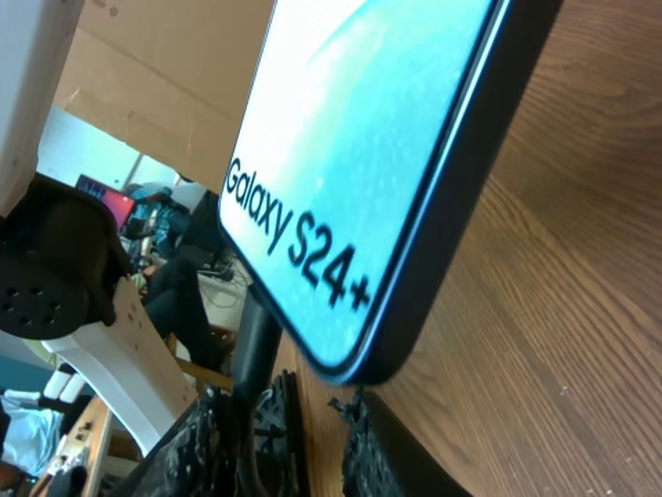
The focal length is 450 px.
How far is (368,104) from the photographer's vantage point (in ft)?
0.209

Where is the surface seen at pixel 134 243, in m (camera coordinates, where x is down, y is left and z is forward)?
(-0.029, 1.190, 2.629)

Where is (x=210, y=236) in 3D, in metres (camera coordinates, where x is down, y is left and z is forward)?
(-0.098, 1.014, 3.696)

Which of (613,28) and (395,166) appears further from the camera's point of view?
(613,28)

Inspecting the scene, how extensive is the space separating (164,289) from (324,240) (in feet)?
6.435

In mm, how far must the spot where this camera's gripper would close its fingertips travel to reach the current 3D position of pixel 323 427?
458

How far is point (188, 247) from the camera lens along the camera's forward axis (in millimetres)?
3654

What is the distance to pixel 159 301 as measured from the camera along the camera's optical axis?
71.60 inches

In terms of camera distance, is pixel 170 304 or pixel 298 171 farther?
pixel 170 304

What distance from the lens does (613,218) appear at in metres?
0.350

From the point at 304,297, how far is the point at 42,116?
0.232m

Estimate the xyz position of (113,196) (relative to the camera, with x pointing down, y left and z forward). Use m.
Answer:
(-0.326, 1.368, 2.722)

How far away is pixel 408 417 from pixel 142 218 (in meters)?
2.903

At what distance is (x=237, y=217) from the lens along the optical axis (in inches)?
3.83

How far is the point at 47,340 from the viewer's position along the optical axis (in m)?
0.267

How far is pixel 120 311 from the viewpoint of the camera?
30.7 cm

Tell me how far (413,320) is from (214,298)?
362.5 cm

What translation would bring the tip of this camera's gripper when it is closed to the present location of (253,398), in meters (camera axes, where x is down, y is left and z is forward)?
(-0.004, 0.009, -0.004)

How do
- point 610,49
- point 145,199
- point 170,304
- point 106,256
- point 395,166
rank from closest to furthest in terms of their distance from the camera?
1. point 395,166
2. point 106,256
3. point 610,49
4. point 170,304
5. point 145,199

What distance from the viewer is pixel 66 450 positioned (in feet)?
6.155

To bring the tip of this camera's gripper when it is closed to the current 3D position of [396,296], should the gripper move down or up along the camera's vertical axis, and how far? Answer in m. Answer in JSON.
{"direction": "up", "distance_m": 0.029}

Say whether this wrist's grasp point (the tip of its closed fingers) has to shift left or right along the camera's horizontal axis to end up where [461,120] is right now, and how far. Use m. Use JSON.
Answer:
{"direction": "right", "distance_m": 0.021}

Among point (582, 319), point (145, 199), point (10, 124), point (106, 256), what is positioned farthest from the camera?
point (145, 199)

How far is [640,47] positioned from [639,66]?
0.021 m

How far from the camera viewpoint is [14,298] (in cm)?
24.8

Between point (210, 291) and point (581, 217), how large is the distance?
3.406 m

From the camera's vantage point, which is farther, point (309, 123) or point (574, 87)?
point (574, 87)
